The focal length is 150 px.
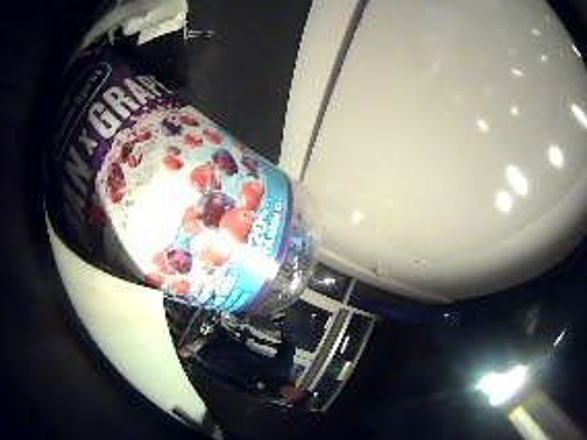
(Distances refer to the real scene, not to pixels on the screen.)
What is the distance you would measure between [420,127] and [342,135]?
311 millimetres

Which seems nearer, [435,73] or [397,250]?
[435,73]

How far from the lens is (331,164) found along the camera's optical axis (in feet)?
2.328

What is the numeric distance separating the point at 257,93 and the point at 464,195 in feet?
2.952

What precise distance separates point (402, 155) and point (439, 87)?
0.956 ft

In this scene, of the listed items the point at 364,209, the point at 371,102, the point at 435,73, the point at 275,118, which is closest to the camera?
the point at 435,73

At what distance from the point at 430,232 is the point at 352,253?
0.697 meters

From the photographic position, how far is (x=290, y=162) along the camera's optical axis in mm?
849

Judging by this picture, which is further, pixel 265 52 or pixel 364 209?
pixel 364 209

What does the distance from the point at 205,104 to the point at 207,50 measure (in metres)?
0.116

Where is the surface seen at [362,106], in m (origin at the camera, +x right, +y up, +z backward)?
(0.236, 0.387, -0.420)

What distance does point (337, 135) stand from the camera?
1.874 feet

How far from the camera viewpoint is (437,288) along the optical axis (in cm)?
122.2

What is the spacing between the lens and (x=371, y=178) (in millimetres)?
651

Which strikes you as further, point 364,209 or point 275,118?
point 364,209

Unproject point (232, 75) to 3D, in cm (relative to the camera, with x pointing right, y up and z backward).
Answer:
(-16.2, 31.6, -26.0)

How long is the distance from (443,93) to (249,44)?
0.587 m

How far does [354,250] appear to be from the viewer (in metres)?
1.265

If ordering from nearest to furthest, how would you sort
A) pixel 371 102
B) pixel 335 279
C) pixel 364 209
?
pixel 371 102
pixel 364 209
pixel 335 279

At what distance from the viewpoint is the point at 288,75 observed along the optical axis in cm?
42.2

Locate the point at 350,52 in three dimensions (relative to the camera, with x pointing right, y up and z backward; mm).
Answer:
(161, 509, -287)

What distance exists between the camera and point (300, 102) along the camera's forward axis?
543 mm

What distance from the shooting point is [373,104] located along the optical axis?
39.4 centimetres
